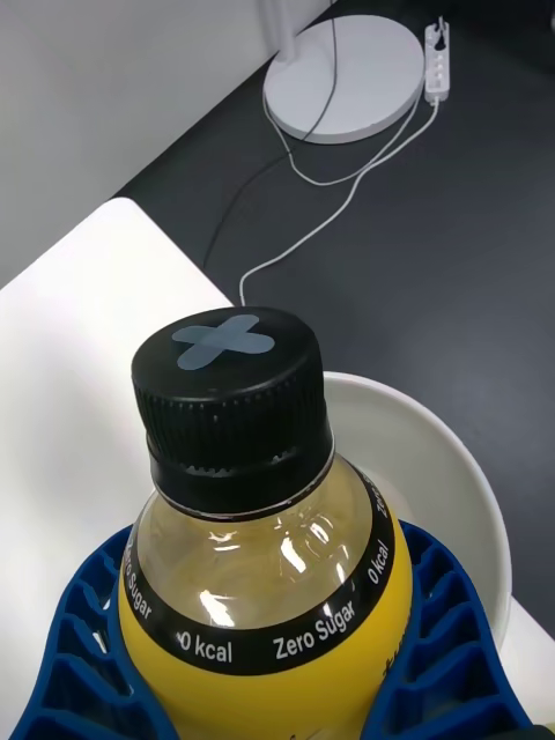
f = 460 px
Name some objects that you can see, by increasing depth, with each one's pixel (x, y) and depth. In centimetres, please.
1. white power strip: [437, 36], 157.5 cm
2. white round lamp base: [380, 65], 158.3 cm

